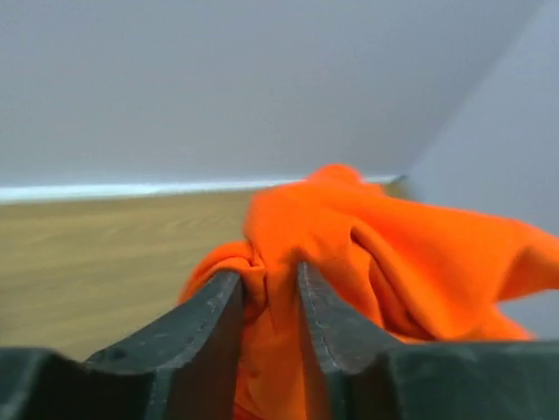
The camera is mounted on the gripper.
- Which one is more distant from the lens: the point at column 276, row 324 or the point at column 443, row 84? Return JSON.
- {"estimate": "point at column 443, row 84"}
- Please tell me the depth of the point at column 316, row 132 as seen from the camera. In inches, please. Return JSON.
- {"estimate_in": 29.8}
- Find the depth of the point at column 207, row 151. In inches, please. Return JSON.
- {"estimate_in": 27.9}
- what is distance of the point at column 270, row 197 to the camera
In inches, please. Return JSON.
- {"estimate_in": 6.5}
